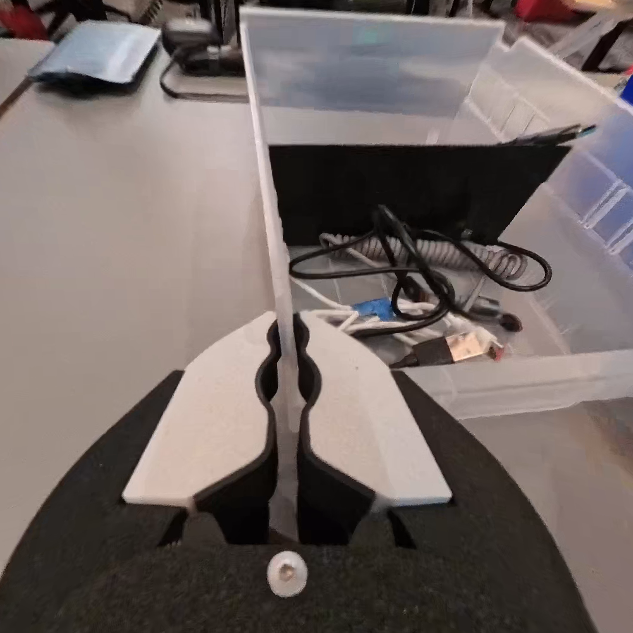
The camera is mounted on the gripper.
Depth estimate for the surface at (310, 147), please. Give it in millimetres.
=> 194 mm
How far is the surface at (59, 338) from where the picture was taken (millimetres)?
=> 189 mm
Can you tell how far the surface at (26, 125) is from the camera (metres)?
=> 0.324 m
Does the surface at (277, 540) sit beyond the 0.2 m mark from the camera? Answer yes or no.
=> No
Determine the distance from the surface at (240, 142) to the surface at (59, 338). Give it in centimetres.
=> 25.8 cm
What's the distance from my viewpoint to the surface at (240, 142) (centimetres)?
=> 34.8 cm
